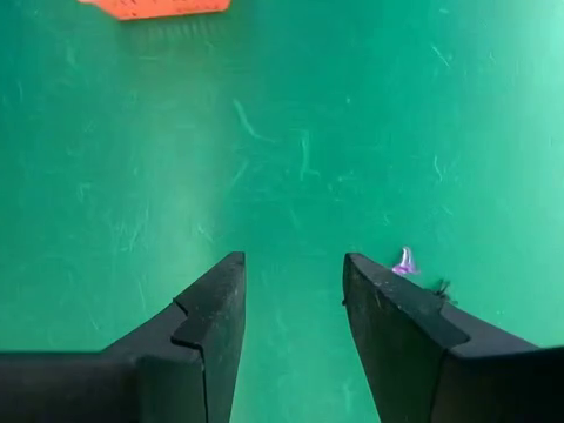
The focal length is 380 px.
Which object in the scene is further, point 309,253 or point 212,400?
point 309,253

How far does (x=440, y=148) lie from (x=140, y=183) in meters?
0.248

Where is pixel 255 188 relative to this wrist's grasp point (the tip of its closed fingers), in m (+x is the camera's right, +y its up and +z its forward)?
(-0.029, 0.037, 0.200)

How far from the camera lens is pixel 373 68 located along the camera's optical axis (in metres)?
0.318

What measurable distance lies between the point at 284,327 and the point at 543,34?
330 millimetres

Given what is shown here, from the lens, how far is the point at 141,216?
0.988 feet

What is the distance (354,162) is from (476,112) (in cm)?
11.3

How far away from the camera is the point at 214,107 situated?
12.09 inches

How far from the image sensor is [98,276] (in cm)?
29.8

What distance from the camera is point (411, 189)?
1.047 feet

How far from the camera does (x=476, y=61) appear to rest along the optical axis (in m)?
0.325

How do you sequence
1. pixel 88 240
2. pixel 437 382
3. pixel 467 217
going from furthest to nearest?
pixel 467 217 → pixel 88 240 → pixel 437 382

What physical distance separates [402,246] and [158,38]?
262mm

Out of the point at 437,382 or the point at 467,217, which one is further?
the point at 467,217

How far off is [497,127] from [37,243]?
0.389 metres

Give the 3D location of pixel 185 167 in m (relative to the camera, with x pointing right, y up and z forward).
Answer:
(-0.078, 0.035, 0.304)

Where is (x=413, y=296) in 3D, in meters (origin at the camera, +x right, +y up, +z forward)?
(0.026, -0.017, 0.078)

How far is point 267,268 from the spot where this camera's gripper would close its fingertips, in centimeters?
20.3

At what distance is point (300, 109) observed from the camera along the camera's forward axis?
0.313 m

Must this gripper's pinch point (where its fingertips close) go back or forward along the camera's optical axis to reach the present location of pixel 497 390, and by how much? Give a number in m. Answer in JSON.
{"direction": "back", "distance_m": 0.061}

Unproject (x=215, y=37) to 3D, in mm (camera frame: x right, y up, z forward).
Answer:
(-54, 142, 308)

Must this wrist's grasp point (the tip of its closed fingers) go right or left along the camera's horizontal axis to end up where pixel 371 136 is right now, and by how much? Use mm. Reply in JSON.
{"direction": "right", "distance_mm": 67}

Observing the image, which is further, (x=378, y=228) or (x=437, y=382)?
(x=378, y=228)

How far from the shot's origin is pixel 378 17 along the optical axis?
31.9 centimetres

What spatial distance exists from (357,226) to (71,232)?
0.230 m

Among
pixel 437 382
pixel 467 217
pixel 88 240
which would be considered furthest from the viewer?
pixel 467 217

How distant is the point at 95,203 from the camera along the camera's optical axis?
29.8 cm
